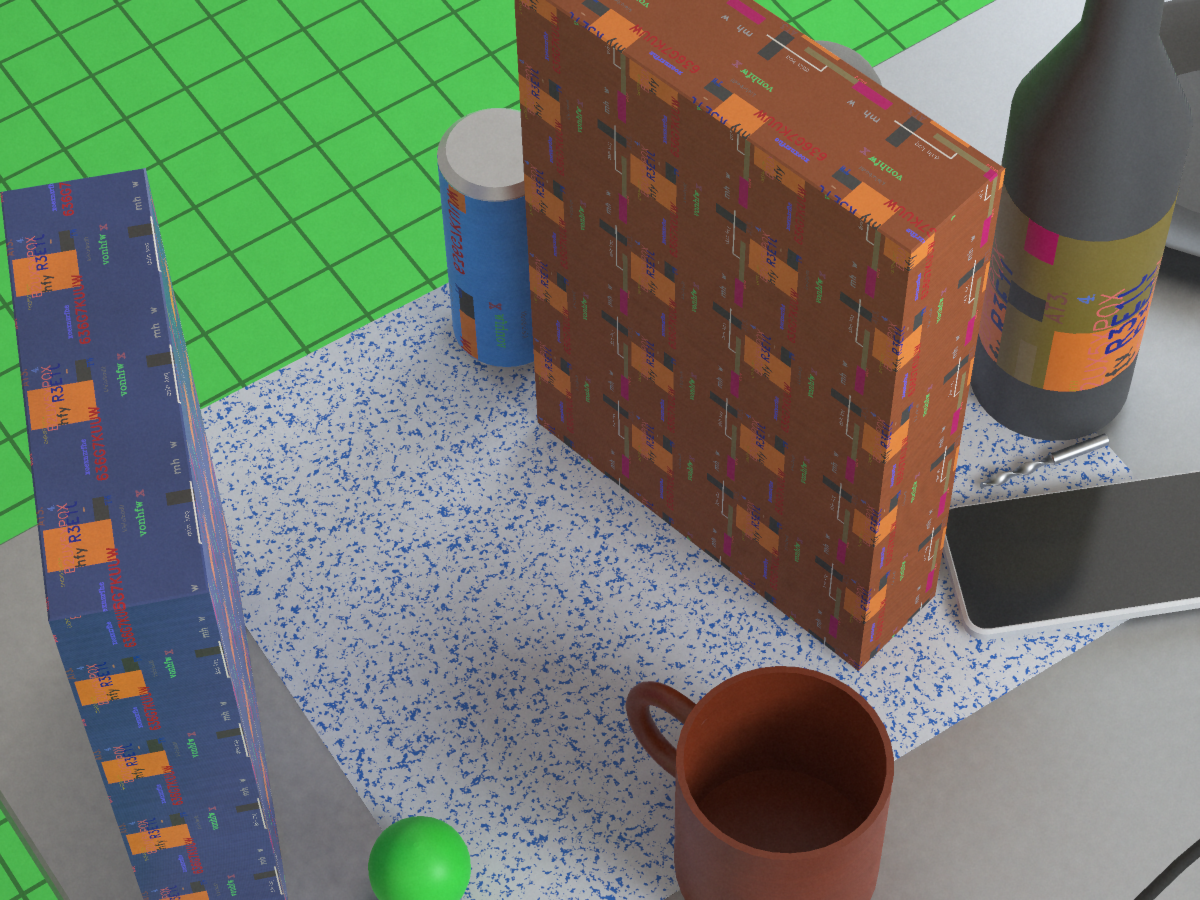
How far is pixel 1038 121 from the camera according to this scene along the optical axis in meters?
1.177

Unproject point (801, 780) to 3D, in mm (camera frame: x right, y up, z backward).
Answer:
(87, -142, -1227)

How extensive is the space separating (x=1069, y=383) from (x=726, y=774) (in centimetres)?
24.1

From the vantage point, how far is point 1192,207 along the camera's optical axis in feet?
4.593

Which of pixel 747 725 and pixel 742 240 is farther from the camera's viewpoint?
pixel 747 725

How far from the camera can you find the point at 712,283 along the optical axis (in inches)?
44.46

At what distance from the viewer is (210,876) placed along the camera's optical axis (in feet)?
3.709

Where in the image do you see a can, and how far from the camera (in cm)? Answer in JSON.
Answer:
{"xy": [487, 236], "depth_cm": 126.8}

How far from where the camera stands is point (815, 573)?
1.229 meters

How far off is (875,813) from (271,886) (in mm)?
244

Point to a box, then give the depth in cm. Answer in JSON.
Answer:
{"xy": [754, 295], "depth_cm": 111.1}

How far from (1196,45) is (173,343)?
0.644 metres

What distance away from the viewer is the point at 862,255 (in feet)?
3.397

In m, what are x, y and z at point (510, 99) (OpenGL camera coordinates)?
(-0.071, 0.277, -2.257)

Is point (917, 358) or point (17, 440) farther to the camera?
point (17, 440)

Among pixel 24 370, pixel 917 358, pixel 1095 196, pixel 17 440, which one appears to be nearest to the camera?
pixel 24 370

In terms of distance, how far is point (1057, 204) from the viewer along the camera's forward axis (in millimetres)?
1192

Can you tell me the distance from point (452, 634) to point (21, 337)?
1.037ft

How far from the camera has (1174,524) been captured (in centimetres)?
129.2
